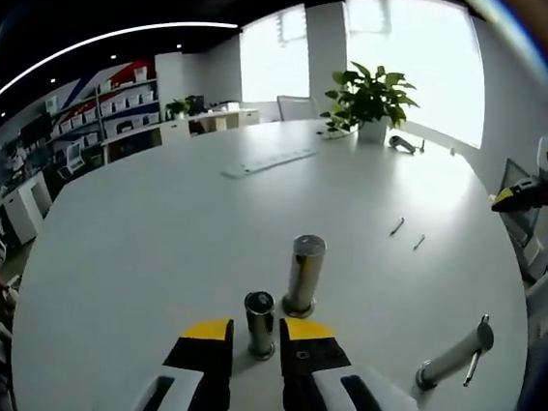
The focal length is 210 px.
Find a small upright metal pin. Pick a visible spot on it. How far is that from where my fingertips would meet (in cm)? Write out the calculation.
Where the fingertips would meet: pixel (259, 326), depth ≈ 11.6 cm
Small upright metal pin: pixel (261, 322), depth ≈ 9.0 cm
Forward = object depth - fingertip depth = 9.0 - 11.6 = -2.6 cm
Right of the fingertips ≈ 0.0 cm
Down from the fingertips ≈ -1.5 cm
Straight-line distance = √(forward² + right² + down²) = √((-2.6)² + 0.0² + (-1.5)²) = 3.0 cm
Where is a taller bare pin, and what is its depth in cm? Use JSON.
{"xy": [303, 271], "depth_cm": 11.8}
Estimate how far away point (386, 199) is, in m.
0.29
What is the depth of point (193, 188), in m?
0.35
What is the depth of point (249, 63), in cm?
303.6
